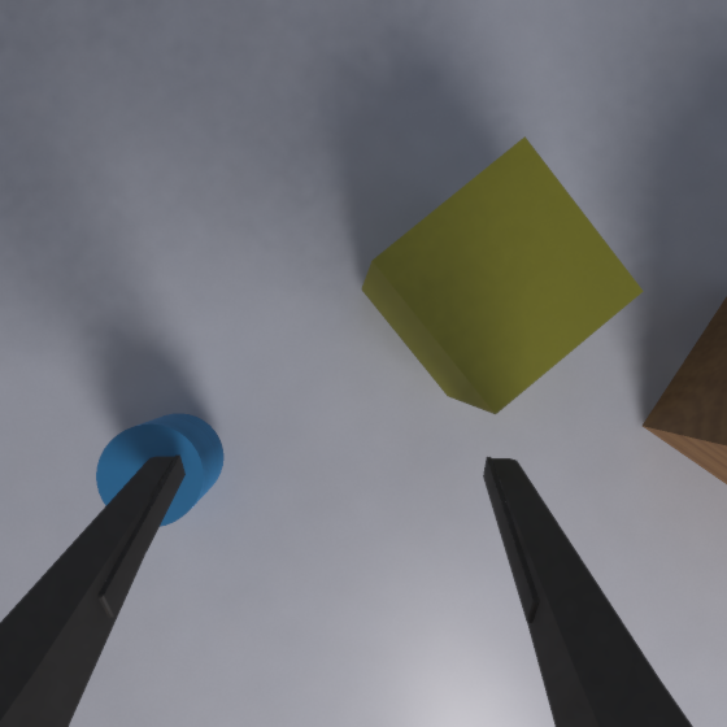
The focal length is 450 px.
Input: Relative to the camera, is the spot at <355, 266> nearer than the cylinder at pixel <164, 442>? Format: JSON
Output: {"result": false}
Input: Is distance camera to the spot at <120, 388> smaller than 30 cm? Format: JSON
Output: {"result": true}
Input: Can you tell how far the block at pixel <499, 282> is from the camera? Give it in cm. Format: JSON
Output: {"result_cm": 10.1}
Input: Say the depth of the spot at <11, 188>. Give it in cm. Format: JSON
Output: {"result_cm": 13.6}
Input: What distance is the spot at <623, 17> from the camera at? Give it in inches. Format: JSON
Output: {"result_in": 5.8}
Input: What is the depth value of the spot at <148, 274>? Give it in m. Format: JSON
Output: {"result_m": 0.139}
